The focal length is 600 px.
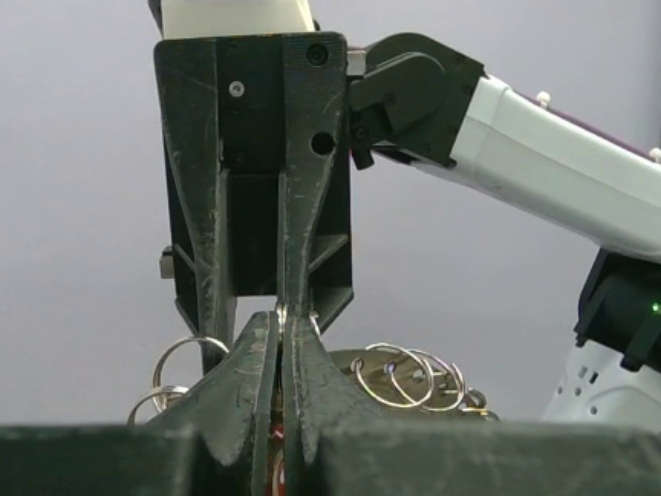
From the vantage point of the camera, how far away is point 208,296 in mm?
186

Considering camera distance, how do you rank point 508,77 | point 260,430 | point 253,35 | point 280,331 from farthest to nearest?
point 508,77
point 253,35
point 280,331
point 260,430

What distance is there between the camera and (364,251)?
710mm

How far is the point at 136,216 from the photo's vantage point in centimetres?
70.1

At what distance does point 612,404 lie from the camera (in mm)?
395

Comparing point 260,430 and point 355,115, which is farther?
point 355,115

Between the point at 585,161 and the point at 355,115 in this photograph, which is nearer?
the point at 355,115

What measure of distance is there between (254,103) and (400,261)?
505mm

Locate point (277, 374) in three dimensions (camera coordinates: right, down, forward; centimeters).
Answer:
(-0.9, 2.2, 10.4)

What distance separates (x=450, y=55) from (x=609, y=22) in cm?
46.3

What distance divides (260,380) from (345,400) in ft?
0.05

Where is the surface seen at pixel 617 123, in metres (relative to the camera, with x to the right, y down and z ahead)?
(0.322, -0.140, 0.700)

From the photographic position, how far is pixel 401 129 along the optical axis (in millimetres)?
309

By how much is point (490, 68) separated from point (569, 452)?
709mm

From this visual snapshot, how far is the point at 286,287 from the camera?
7.30 inches

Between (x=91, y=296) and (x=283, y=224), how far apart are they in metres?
0.59

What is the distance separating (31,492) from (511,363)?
0.75 metres

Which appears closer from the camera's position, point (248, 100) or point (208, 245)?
point (208, 245)

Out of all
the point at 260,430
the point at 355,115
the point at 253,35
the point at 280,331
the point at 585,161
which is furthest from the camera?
the point at 585,161

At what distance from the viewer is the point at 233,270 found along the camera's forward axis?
237mm

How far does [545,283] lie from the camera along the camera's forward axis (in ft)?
2.35

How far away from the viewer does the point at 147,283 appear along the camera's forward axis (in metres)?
0.71

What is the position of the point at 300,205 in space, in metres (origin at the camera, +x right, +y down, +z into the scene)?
(-0.010, -0.014, 0.199)
